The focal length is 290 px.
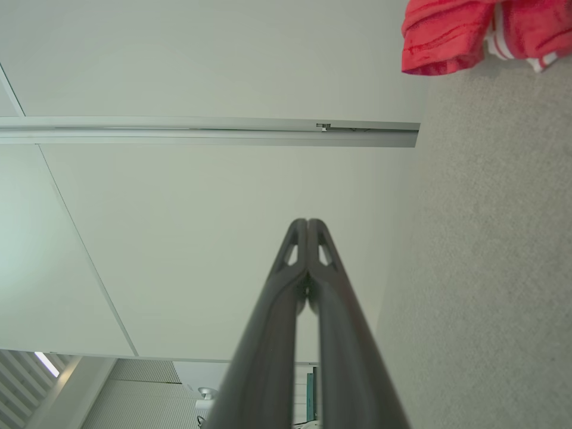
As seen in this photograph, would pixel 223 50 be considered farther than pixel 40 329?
No

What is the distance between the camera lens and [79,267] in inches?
41.49

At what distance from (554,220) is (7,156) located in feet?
3.88

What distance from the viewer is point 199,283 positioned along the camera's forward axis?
106.6 centimetres

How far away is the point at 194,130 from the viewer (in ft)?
2.56

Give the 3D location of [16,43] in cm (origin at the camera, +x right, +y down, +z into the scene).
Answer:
(-62.9, -39.9, 69.6)

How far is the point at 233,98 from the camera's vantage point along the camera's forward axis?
72.0 centimetres

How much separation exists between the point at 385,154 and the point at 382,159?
0.053ft

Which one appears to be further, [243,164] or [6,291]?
[6,291]

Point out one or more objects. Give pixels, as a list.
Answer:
- garment (487, 33)

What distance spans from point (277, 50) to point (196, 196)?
0.45m

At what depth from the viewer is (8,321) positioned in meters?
1.25

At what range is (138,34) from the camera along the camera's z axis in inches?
26.14

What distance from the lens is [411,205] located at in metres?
0.40

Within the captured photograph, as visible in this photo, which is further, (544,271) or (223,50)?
(223,50)

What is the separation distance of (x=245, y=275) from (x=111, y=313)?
1.896 ft

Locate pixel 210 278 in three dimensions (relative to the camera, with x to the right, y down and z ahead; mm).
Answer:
(-262, 223, 1047)

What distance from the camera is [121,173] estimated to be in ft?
2.81
